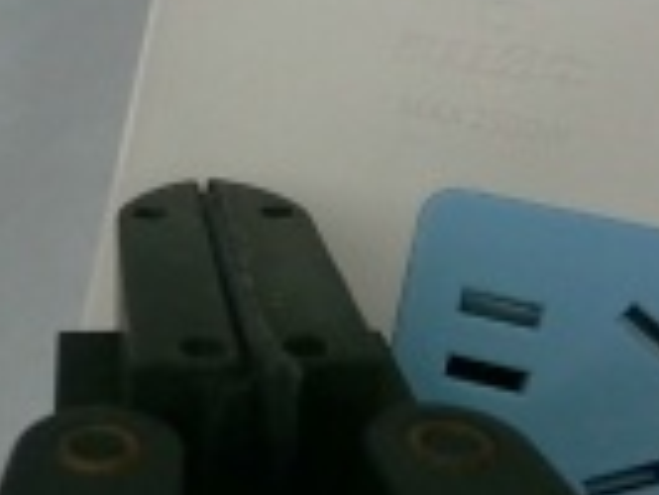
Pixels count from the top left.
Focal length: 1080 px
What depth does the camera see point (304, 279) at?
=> roughly 85 millimetres
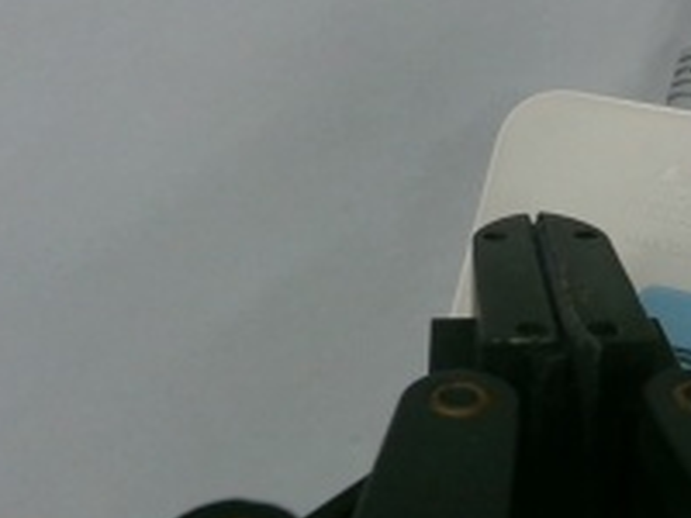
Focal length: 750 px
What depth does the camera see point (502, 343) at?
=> roughly 78 millimetres
